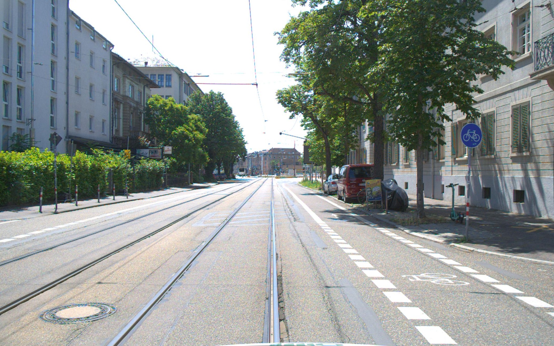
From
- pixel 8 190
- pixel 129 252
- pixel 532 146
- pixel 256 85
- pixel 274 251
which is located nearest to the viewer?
pixel 129 252

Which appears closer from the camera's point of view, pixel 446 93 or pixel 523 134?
pixel 446 93

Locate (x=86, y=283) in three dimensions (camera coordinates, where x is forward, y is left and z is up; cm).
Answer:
(631, 264, -147)

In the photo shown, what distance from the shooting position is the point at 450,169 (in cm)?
2351

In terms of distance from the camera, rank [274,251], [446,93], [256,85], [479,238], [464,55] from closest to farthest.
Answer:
[274,251], [479,238], [464,55], [446,93], [256,85]

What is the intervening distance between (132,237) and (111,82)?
1621 inches

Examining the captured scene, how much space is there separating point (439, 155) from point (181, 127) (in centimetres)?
3600

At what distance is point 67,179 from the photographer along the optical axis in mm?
24498

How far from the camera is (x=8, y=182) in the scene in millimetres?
19197

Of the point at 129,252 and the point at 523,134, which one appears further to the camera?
the point at 523,134

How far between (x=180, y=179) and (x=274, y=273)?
50686 mm

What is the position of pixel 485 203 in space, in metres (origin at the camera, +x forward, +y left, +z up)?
(19.60, -8.59, -1.35)

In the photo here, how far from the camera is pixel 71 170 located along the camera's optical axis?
24.7m

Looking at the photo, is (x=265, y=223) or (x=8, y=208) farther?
(x=8, y=208)

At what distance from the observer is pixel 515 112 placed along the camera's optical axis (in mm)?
17348

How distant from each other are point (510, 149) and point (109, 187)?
2535 cm

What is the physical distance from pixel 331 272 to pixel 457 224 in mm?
8647

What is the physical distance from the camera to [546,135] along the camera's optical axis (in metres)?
15.4

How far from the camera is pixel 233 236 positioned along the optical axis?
11.3 metres

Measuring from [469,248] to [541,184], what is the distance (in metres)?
6.55

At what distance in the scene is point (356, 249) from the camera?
9.47 m

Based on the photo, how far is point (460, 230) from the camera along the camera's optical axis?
13.2 metres

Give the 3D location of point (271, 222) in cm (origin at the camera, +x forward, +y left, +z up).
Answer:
(1473, 31, -159)
